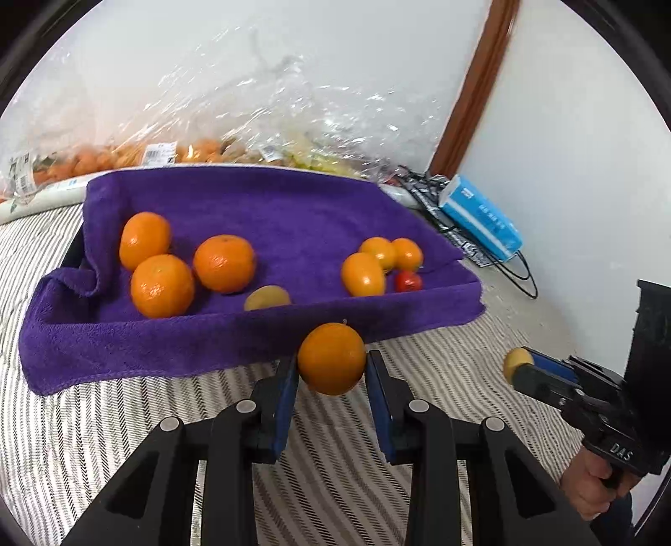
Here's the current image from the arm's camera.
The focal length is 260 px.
the orange mandarin at [331, 357] distance from viewpoint (m): 0.106
d(the yellow-green fruit at [267, 297], the small red fruit at [408, 281]) (m): 0.123
the surface at [402, 305] observed depth (m): 0.168
Distance (the orange mandarin at [331, 357], the purple-towel-lined tray at [209, 336]) (m): 0.058
